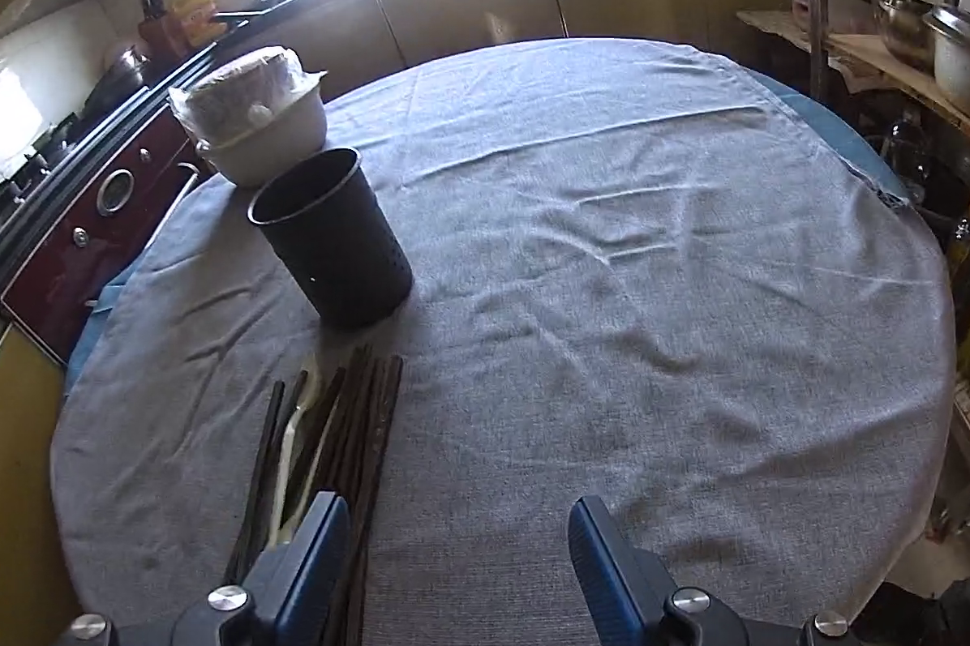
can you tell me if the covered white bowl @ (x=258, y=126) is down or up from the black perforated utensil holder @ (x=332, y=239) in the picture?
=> up
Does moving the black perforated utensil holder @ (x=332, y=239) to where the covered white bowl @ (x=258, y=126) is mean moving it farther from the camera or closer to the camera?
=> farther
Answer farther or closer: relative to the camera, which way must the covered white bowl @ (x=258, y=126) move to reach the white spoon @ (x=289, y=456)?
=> closer
